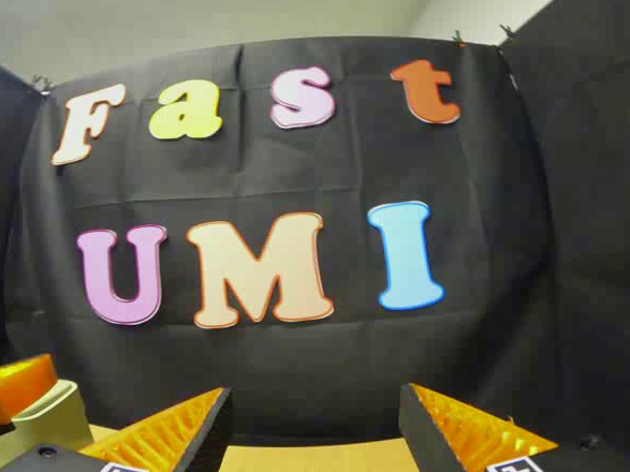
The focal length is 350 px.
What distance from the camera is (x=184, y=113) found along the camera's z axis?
34.82 inches

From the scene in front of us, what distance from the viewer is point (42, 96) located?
33.74 inches

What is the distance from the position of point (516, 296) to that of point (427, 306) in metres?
0.24

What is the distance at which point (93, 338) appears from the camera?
759mm

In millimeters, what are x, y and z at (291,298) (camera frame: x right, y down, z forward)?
(-52, 158, 782)

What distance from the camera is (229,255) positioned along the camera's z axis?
80.8 centimetres

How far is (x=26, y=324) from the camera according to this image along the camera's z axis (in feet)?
2.46

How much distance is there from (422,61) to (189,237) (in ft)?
2.84

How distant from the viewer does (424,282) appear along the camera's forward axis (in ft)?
2.54

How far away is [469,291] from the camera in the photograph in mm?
763

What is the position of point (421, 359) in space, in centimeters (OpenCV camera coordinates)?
(24.8, 31.9, 74.3)

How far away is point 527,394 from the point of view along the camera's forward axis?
2.353ft

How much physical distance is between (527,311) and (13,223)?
5.009 feet

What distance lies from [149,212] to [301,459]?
2.441ft

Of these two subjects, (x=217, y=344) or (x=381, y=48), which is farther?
(x=381, y=48)

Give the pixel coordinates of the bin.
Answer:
(48, 427)

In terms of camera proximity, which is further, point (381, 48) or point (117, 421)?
point (381, 48)
